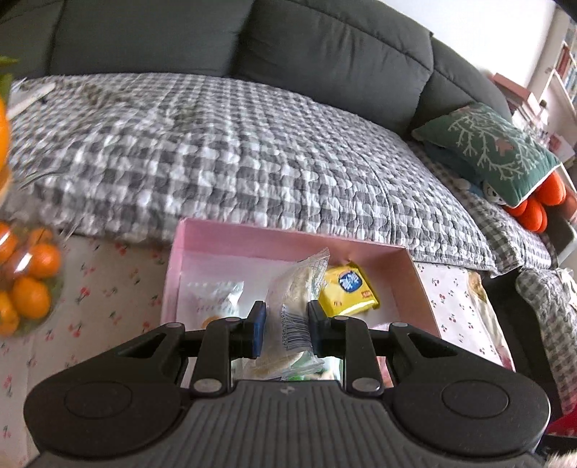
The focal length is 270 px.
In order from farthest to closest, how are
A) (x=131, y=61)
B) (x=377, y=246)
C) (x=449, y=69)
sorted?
1. (x=449, y=69)
2. (x=131, y=61)
3. (x=377, y=246)

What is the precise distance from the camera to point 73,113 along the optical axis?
30.1 centimetres

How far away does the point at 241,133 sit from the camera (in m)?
0.326

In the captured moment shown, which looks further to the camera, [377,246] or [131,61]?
[131,61]

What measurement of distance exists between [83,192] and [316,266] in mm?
240

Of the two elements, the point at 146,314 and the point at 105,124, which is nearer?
the point at 146,314

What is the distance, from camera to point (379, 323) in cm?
26.6

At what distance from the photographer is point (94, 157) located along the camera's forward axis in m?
0.223

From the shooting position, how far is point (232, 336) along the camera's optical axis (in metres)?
0.094

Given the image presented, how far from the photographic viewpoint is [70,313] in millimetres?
181

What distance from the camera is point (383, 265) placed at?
0.302 meters

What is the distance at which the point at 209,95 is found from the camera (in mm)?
436

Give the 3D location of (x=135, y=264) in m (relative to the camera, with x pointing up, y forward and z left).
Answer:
(-0.020, 0.235, 0.147)

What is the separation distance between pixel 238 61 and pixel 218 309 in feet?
2.107

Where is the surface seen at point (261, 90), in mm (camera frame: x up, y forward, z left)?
(355, 546, 54)

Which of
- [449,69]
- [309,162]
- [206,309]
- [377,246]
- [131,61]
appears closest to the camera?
[206,309]

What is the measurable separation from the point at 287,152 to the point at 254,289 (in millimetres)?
184

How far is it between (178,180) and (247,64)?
502 millimetres

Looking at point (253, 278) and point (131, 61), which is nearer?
point (253, 278)

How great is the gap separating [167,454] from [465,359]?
0.081m

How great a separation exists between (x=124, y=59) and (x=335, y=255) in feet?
2.227

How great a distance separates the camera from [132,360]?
65 mm

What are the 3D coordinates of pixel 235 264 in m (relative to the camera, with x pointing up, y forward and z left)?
(-0.019, 0.258, 0.049)
